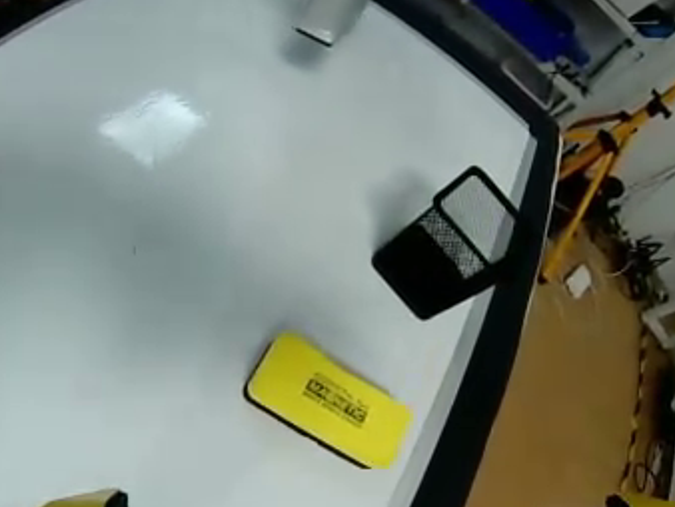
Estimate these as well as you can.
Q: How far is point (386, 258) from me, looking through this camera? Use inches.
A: approximately 14.0 in
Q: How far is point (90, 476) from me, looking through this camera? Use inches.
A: approximately 7.8 in
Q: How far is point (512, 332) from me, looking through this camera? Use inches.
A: approximately 15.7 in
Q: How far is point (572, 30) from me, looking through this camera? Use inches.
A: approximately 61.0 in
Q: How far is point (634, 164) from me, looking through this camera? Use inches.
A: approximately 79.0 in
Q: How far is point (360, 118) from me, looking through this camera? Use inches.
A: approximately 17.2 in
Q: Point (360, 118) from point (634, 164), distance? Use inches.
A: approximately 92.6 in
